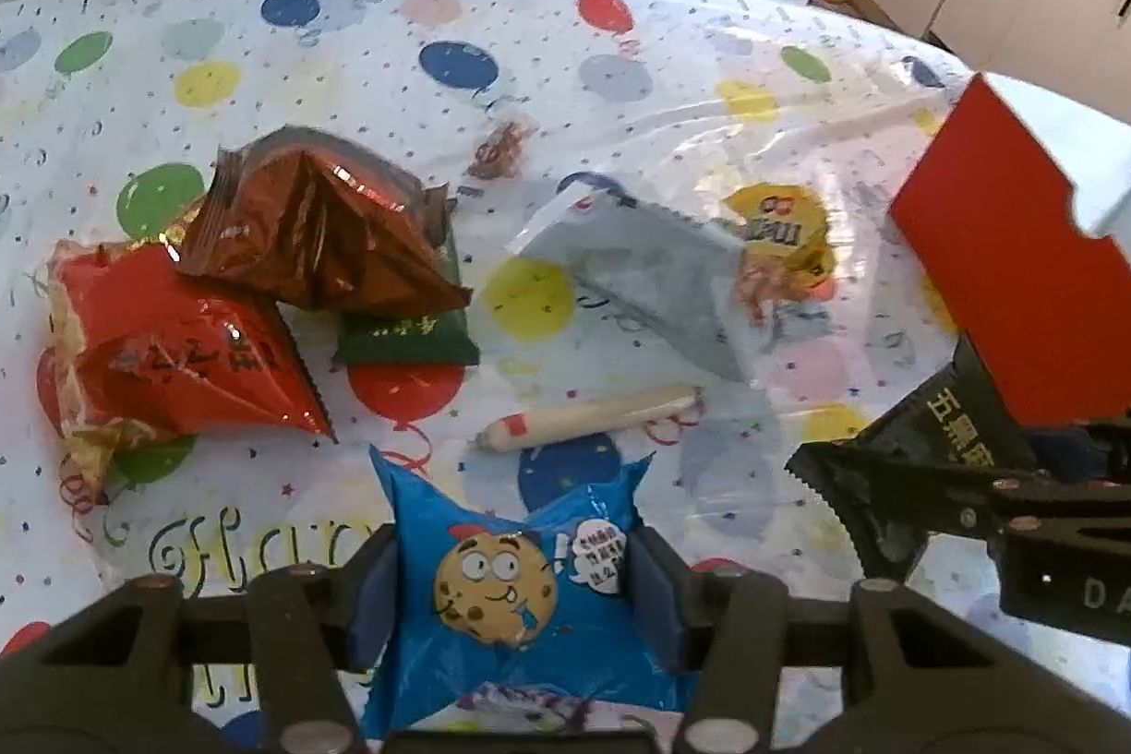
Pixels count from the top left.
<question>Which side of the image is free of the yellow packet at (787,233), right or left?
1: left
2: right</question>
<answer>1</answer>
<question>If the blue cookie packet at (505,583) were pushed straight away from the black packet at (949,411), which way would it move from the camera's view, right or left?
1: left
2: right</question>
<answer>1</answer>
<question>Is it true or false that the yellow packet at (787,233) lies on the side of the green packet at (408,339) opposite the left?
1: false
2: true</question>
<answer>2</answer>
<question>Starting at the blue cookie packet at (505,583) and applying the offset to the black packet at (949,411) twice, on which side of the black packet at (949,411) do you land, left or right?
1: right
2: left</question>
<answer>1</answer>
